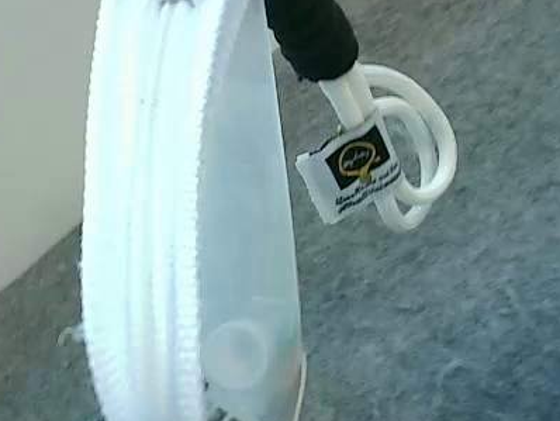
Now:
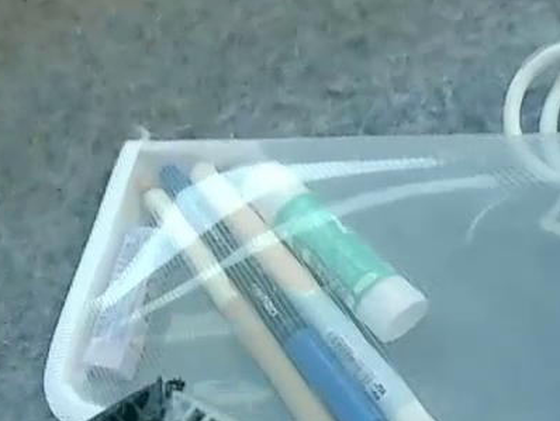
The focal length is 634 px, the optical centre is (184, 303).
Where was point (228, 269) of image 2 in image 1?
out of view
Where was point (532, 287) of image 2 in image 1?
out of view
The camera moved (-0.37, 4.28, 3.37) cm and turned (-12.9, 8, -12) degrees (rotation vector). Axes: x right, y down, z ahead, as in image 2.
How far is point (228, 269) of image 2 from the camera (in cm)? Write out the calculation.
Match in image 1: out of view, so can't triangulate
Depth ≈ 26.1 cm
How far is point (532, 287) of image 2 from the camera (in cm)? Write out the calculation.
Match in image 1: out of view, so can't triangulate
Depth ≈ 21.8 cm
